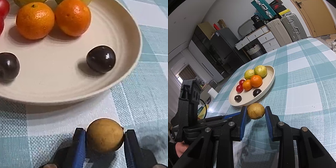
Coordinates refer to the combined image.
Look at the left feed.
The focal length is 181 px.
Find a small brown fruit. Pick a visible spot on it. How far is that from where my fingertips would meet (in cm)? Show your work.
Where the fingertips would meet: at (104, 134), depth ≈ 13.1 cm
Small brown fruit: at (105, 135), depth ≈ 11.4 cm
Ahead = object depth - fingertip depth = 11.4 - 13.1 = -1.7 cm
Right of the fingertips ≈ 0.1 cm
Down from the fingertips ≈ -0.4 cm
Total distance = √(ahead² + right² + down²) = √((-1.7)² + 0.1² + (-0.4)²) = 1.7 cm
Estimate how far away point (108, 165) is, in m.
0.13
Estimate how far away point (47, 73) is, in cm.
15.5
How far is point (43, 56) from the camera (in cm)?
16.4
